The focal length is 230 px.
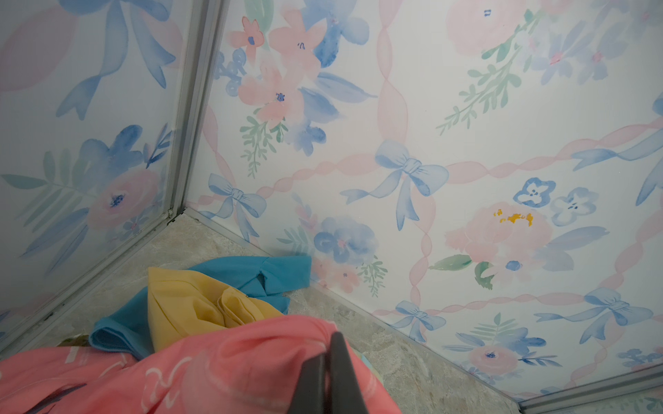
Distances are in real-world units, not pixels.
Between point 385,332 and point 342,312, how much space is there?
0.140 metres

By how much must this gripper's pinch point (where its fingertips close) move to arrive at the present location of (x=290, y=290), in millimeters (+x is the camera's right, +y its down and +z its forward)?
(-85, 121, 453)

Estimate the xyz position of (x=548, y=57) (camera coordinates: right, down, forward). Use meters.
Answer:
(0.315, -0.206, 0.328)

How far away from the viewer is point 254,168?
0.502 meters

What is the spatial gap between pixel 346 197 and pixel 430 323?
1.428 ft

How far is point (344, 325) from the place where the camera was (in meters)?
0.583

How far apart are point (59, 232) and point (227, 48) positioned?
0.360 meters

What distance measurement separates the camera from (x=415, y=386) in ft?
1.882

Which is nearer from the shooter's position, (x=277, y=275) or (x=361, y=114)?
(x=361, y=114)

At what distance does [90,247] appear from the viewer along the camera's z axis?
0.405 meters

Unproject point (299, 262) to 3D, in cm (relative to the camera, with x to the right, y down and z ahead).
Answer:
(-6.7, 11.6, 57.2)

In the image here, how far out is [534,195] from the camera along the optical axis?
42.7 centimetres

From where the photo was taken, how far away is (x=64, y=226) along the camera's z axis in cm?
33.2

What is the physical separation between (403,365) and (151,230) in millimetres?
685

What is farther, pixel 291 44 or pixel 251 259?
pixel 251 259

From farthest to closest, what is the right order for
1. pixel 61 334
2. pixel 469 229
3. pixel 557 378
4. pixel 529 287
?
1. pixel 557 378
2. pixel 529 287
3. pixel 469 229
4. pixel 61 334

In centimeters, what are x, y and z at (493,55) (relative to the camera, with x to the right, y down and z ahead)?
(24.3, -21.4, 33.7)

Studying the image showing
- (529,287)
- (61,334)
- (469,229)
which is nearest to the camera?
(61,334)

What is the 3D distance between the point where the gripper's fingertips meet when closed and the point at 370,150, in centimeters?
38.9

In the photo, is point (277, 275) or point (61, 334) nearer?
point (61, 334)

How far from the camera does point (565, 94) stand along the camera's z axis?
1.135ft

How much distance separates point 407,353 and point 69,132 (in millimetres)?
774

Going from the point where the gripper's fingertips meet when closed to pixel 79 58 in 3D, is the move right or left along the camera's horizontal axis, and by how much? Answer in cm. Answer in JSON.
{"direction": "left", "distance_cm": 25.7}

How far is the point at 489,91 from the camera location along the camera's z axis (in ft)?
1.181

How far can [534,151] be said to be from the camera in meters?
0.392

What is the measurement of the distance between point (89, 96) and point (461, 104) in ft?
1.667

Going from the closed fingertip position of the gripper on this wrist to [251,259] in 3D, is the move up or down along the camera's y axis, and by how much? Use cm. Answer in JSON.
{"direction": "down", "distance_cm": 4.7}
